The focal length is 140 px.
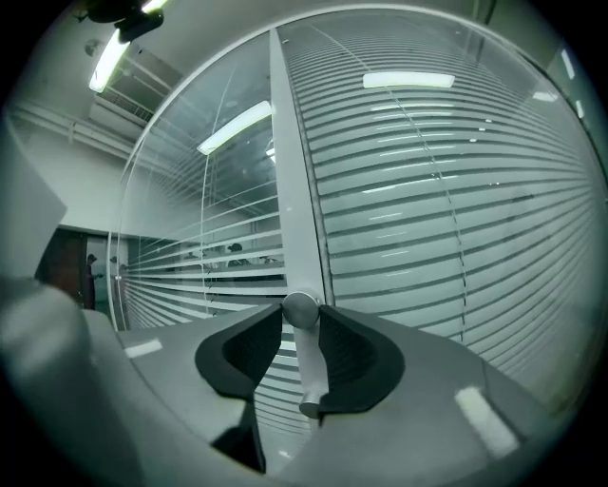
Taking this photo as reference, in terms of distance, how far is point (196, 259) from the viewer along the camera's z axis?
8.22 inches

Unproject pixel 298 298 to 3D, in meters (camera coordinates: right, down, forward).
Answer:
(-0.005, 0.045, 0.107)

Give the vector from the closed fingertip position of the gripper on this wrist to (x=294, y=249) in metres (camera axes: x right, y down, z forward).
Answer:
(-0.001, -0.045, 0.017)

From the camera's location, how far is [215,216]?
202 mm

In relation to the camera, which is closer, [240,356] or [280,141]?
[240,356]

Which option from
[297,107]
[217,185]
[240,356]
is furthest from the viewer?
[217,185]

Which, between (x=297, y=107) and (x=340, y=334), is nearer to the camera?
(x=340, y=334)

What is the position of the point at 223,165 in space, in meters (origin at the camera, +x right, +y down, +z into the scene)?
(-0.136, -0.125, 0.206)

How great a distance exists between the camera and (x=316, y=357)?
0.105 meters

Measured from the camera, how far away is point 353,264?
124 mm

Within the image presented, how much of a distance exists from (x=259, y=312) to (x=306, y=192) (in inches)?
4.28

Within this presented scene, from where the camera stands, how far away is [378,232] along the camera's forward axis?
12.0 cm

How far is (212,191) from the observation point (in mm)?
209

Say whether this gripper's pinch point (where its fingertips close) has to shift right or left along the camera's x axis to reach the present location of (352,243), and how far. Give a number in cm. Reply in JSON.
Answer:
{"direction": "right", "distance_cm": 5.1}

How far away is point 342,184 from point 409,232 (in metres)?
0.078

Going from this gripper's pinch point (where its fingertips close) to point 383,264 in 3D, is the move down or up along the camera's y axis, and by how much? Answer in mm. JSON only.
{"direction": "up", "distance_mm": 32}

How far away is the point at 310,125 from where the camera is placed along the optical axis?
15.0 cm

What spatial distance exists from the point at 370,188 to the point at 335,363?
0.481 ft

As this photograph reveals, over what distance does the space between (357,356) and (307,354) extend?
0.067 meters

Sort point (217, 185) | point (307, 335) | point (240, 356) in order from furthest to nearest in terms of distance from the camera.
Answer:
point (217, 185), point (307, 335), point (240, 356)

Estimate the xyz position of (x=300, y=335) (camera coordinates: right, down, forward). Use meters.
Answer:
(-0.003, 0.080, 0.108)

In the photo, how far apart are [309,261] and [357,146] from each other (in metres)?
0.130

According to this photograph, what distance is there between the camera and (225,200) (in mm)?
197

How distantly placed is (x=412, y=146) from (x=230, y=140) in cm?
27.6

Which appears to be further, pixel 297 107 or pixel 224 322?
pixel 297 107

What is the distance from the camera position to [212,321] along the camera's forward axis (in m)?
0.062

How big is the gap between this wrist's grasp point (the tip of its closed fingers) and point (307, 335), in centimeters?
2.7
